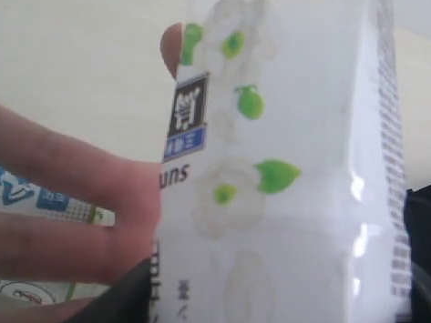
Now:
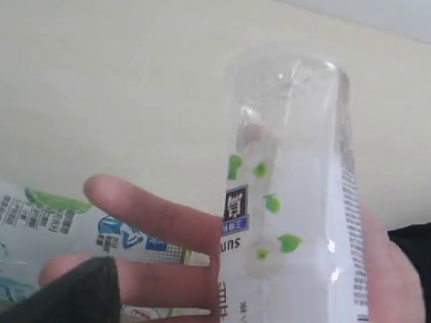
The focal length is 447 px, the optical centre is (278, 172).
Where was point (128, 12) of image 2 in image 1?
out of view
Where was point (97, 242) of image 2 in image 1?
out of view
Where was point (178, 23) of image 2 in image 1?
out of view
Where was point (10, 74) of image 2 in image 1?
out of view
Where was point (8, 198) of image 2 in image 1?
out of view
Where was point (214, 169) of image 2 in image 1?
[151, 128]
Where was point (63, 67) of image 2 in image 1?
out of view
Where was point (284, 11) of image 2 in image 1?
out of view
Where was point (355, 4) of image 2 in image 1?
out of view
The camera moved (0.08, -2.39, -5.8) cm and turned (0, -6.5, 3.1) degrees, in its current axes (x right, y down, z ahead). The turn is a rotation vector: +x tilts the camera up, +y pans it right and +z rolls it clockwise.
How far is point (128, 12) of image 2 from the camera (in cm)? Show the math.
Same point in image 1: out of view, so can't triangulate
Estimated depth ≈ 41.0 cm
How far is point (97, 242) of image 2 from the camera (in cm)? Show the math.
Same point in image 1: out of view, so can't triangulate
Estimated depth ≈ 24.4 cm
